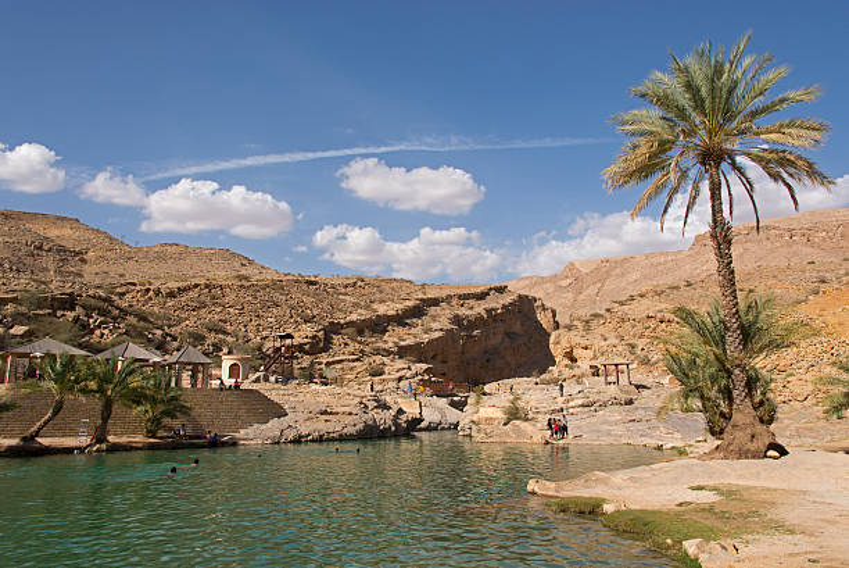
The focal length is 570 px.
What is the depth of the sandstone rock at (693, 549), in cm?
700.2
